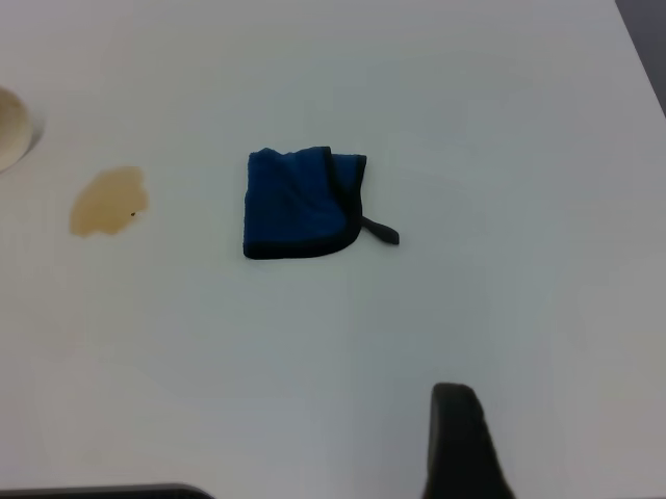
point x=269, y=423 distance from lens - 469 mm
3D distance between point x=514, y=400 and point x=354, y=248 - 181 mm
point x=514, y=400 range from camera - 469 mm
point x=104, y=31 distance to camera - 744 mm
